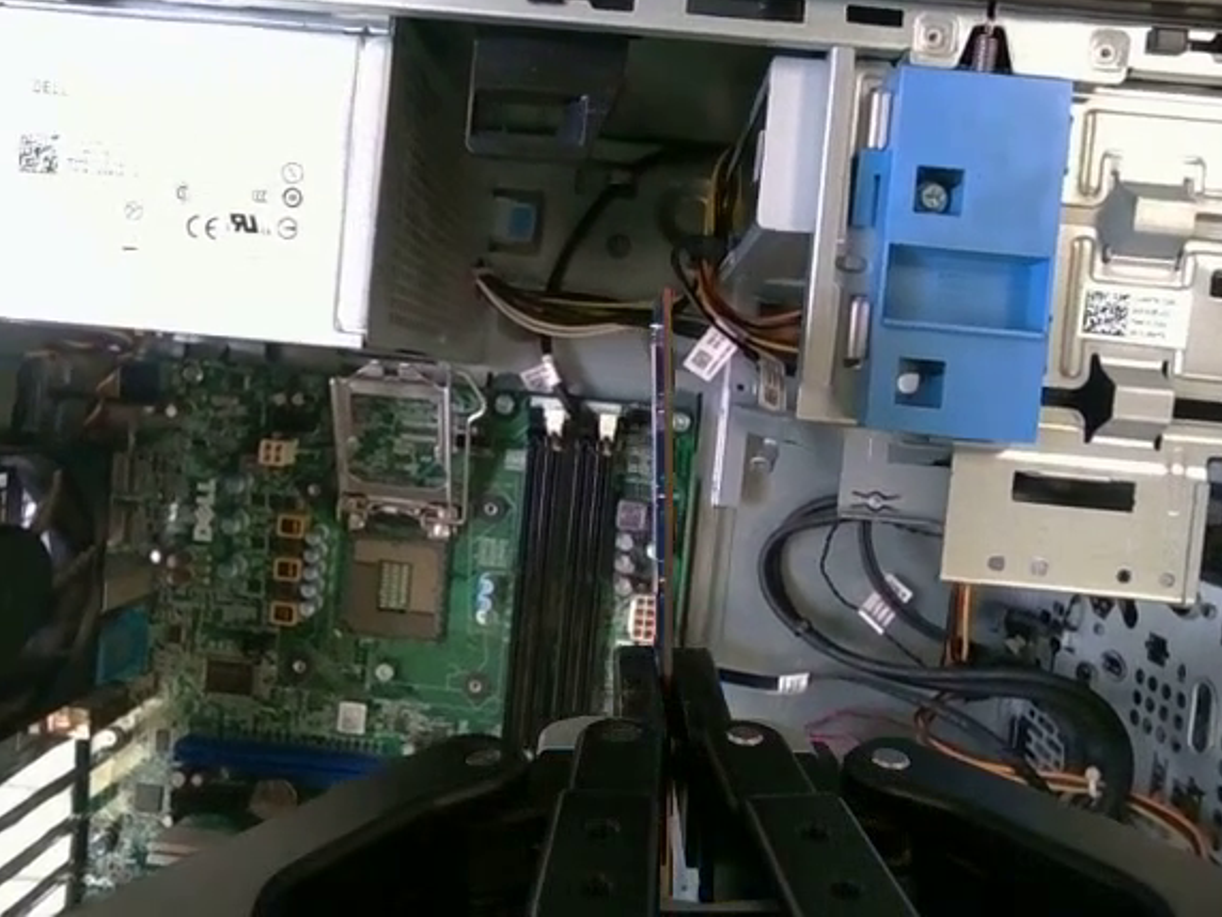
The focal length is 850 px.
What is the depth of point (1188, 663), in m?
0.257
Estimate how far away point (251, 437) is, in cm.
35.2
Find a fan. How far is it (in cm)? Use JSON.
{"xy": [9, 544], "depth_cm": 25.9}
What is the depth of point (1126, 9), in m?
0.187
